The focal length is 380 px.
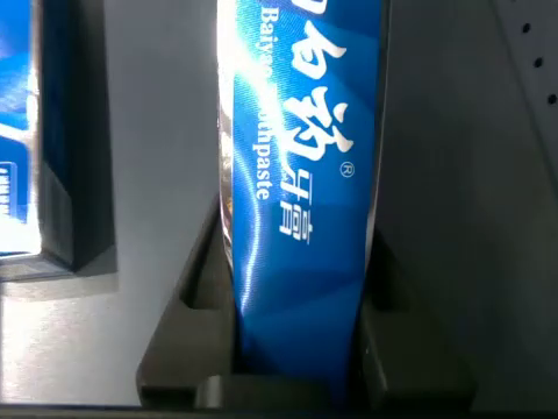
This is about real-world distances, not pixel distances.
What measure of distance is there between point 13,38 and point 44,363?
11.6cm

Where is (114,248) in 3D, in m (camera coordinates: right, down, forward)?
(-0.069, 0.016, 0.155)

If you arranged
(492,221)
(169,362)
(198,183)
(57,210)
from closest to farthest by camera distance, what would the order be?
(169,362), (57,210), (198,183), (492,221)

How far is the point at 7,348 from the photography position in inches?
5.37

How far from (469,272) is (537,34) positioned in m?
0.14

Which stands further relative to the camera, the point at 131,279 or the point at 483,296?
the point at 483,296

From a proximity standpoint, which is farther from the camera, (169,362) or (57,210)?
(57,210)

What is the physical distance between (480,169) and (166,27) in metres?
0.18

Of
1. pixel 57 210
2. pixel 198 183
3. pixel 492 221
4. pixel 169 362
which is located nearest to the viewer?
pixel 169 362

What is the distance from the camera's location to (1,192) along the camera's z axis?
0.11 m

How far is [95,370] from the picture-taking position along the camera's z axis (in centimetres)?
14.1

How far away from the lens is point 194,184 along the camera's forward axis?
0.571 feet

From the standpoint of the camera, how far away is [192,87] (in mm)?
187

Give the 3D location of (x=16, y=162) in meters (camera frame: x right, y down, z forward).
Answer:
(-0.081, -0.015, 0.113)

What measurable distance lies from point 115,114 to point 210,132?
1.76 inches

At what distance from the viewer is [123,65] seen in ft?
0.60

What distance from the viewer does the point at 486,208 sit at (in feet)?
0.72

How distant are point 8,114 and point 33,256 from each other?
0.152 feet

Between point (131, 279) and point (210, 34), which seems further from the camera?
point (210, 34)

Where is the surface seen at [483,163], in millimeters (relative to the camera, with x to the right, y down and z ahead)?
(112, -25, 225)

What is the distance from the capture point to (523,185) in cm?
22.5

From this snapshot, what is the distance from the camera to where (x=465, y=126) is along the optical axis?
0.23 m

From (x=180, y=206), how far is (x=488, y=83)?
19.6 centimetres
